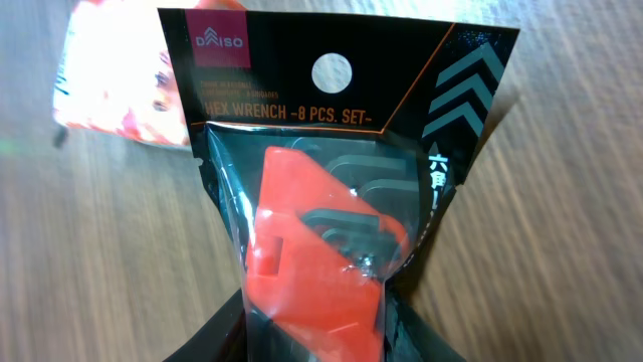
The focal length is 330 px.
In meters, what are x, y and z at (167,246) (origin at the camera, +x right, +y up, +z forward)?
(-0.065, -0.029, 0.140)

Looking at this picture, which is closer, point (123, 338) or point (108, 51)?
point (108, 51)

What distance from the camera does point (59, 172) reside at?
17.7cm

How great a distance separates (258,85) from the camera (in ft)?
0.28

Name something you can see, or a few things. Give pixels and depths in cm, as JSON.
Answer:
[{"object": "desk", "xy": [100, 262], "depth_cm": 15.9}, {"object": "hex wrench pack", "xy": [322, 181], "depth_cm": 8.8}]

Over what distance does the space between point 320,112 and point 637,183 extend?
7.7cm

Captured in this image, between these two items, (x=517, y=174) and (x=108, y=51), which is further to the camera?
(x=108, y=51)

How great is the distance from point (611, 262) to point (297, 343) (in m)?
0.08

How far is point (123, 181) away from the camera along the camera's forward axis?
0.505 feet

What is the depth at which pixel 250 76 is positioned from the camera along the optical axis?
0.276 feet

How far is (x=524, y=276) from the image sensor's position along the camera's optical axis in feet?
0.28

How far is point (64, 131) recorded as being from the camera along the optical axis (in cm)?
17.6

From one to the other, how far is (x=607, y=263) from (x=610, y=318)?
13 mm

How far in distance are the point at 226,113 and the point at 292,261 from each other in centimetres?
4.4

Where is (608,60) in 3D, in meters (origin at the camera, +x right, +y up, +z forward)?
(0.070, 0.029, 0.078)

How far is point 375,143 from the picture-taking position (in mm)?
89

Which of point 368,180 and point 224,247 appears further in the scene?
point 224,247

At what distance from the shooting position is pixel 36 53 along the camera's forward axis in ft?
0.63
